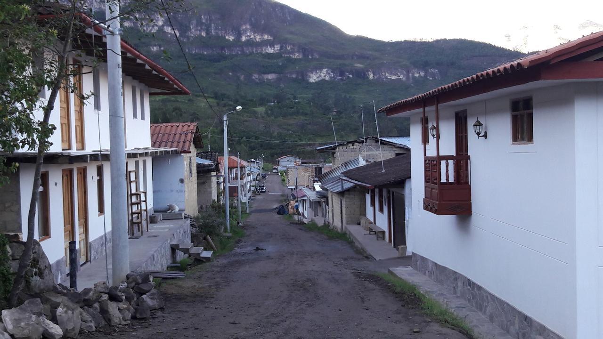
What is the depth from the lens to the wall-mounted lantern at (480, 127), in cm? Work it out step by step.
Edges: (476, 118), (487, 138)
Physical span parallel to the image plane ≈ 41.3 cm
Span in pixels = sqrt((487 - 476)^2 + (138 - 118)^2) = 23 px
Focal length ≈ 530 px
Depth = focal length * physical span / span in pixels = 530 * 41.3 / 23 = 951.7 cm
